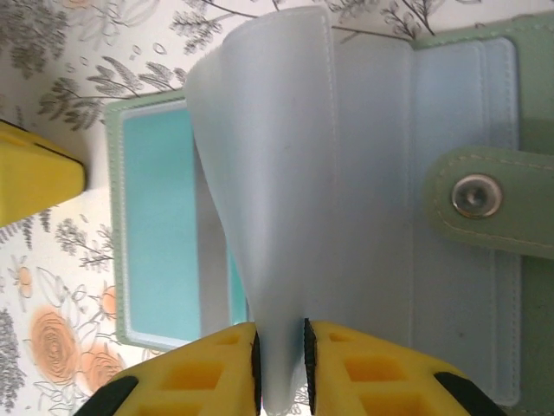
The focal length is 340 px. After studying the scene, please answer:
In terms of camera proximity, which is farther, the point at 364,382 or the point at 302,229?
the point at 302,229

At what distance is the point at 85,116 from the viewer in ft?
0.527

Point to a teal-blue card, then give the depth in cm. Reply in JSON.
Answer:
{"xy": [156, 225], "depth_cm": 13.0}

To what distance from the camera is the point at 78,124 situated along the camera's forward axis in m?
0.163

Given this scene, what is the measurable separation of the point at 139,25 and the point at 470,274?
15.7 cm

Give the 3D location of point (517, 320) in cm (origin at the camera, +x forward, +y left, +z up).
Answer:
(8.9, -6.3, -3.0)

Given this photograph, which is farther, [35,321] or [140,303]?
[35,321]

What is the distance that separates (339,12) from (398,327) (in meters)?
0.100

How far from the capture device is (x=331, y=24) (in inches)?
4.28

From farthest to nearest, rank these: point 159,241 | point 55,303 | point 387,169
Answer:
point 55,303, point 159,241, point 387,169

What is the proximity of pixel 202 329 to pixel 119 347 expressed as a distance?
62 mm

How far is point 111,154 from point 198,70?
0.195 feet

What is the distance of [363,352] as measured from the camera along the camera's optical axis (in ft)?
0.233

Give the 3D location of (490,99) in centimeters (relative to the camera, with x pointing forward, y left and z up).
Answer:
(9.0, -5.7, 2.9)

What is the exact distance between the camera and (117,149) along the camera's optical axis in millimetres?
152

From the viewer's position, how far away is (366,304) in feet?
0.345

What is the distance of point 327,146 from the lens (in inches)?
4.12

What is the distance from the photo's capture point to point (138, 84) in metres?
0.145
